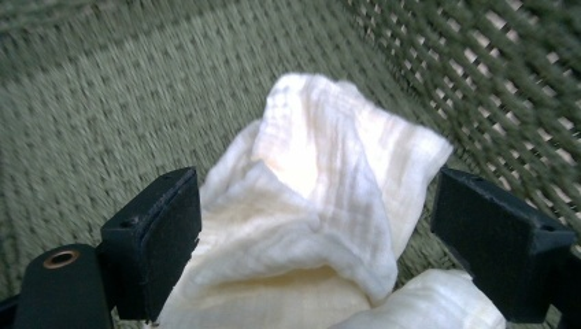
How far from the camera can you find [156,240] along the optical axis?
0.070m

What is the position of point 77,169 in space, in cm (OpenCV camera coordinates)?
(-13.0, 0.3, 18.0)

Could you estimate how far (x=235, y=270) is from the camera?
0.515 ft

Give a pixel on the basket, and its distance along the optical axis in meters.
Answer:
[103, 102], 0.198 meters

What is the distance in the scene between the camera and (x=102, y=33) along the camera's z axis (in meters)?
0.219

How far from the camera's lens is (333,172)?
171 mm

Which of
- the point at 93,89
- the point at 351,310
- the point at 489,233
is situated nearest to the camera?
the point at 489,233

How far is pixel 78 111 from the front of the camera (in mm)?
195

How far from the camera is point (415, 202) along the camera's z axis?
165 mm

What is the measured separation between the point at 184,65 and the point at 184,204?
0.503ft

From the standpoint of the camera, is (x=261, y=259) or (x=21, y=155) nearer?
(x=261, y=259)

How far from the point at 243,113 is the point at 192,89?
40 millimetres

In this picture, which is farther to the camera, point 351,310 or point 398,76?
point 398,76

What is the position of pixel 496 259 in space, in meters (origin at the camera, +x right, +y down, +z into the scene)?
(0.048, 0.022, 0.068)

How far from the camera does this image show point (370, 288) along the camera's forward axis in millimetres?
149

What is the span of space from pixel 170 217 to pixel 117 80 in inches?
6.72

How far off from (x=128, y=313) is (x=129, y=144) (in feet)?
0.468

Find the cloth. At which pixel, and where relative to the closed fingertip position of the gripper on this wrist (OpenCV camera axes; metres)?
(321, 206), offset (0.008, 0.017, 0.055)

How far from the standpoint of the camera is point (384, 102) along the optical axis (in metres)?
0.194
